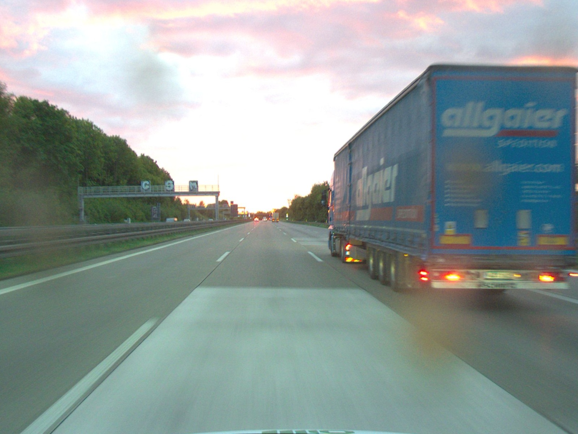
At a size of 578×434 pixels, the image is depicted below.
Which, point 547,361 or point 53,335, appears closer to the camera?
point 547,361

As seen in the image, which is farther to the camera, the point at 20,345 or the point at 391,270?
the point at 391,270

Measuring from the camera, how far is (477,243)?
873cm

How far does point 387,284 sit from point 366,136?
453 centimetres

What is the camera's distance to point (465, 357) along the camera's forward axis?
252 inches

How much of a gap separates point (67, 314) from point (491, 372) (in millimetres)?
6266

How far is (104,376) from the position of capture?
540 cm

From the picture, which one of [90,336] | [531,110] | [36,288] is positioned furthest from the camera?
[36,288]

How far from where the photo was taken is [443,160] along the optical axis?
9367 mm

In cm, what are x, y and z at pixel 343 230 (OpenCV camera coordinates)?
(192, 44, 2052)

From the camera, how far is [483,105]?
876cm

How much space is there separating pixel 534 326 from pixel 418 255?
9.66 ft

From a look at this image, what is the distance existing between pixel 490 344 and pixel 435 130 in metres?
3.94

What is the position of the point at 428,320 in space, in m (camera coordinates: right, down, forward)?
(2.07, 1.47, 8.74)

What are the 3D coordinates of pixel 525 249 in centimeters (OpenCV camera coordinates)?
(354, 46, 880)

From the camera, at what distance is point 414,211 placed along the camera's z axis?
1114 cm

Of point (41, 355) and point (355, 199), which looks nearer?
point (41, 355)

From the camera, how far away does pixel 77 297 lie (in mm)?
10873

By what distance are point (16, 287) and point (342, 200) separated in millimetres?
12047

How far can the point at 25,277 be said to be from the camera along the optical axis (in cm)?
1432

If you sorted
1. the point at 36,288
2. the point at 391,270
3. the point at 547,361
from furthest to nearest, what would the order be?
1. the point at 391,270
2. the point at 36,288
3. the point at 547,361

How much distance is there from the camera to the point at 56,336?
23.8 ft

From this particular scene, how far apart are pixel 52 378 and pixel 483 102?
269 inches
